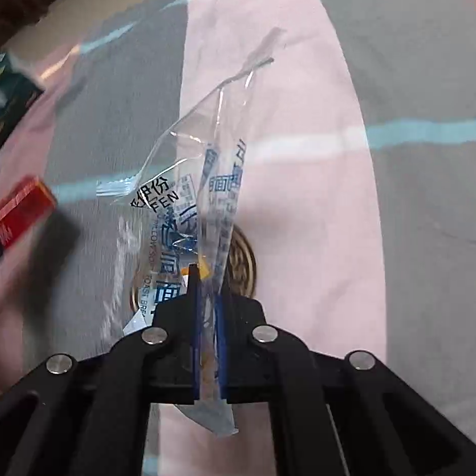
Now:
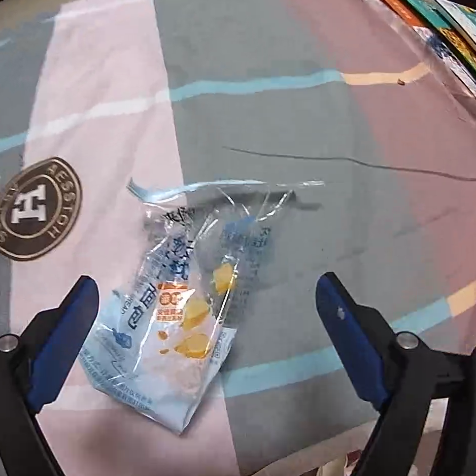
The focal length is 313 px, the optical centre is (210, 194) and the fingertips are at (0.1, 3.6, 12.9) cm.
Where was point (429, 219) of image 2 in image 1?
out of view
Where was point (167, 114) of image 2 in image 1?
[367, 173]
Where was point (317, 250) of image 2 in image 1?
out of view
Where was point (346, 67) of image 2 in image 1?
out of view
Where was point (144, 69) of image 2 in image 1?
[325, 84]
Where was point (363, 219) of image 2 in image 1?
out of view
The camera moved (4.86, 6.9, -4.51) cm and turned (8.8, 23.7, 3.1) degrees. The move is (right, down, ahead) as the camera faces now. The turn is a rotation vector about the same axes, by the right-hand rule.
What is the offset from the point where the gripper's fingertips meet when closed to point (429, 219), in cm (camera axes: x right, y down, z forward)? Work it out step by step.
In image 1: out of view, so can't triangulate
Depth ≈ 18.3 cm
Right of the camera ≈ 15.6 cm
Down from the camera ≈ 1.8 cm
Offset = (right, down, depth) − fingertips = (15.6, 1.8, 18.3) − (0.1, 3.6, 12.9) = (15.5, -1.8, 5.4) cm
Between the fingers? no
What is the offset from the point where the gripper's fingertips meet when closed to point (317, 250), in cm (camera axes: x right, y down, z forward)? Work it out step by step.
In image 1: out of view, so can't triangulate
Depth ≈ 17.9 cm
Right of the camera ≈ 6.5 cm
Down from the camera ≈ 3.4 cm
Offset = (right, down, depth) − fingertips = (6.5, 3.4, 17.9) − (0.1, 3.6, 12.9) = (6.4, -0.2, 5.0) cm
Between the fingers? no
